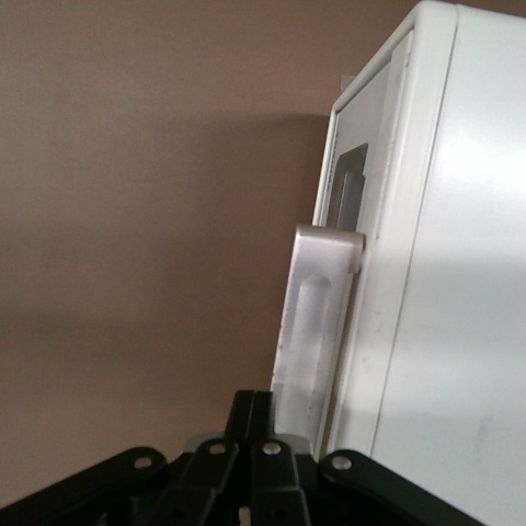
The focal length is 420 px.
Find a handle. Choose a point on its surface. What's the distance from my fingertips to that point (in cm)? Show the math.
Where the fingertips would meet: at (261, 408), depth ≈ 15.5 cm
Handle: at (324, 263), depth ≈ 16.1 cm
Ahead = object depth - fingertip depth = 16.1 - 15.5 = 0.6 cm
Right of the fingertips ≈ 2.4 cm
Down from the fingertips ≈ -5.3 cm
Total distance = √(ahead² + right² + down²) = √(0.6² + 2.4² + (-5.3)²) = 5.8 cm
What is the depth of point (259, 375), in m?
0.369
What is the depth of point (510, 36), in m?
0.138
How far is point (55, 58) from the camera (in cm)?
31.4
